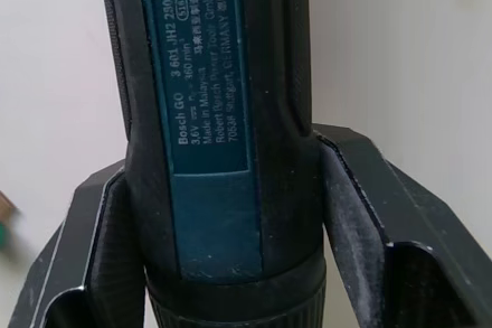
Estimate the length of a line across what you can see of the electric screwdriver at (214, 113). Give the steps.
Actual span ≈ 3.1 cm
Endpoints: (125, 119), (310, 108)
Span in pixels = √((310 - 125)² + (119 - 108)²) = 185 px
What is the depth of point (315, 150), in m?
0.078
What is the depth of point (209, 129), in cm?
6.9
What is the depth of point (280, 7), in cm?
6.5
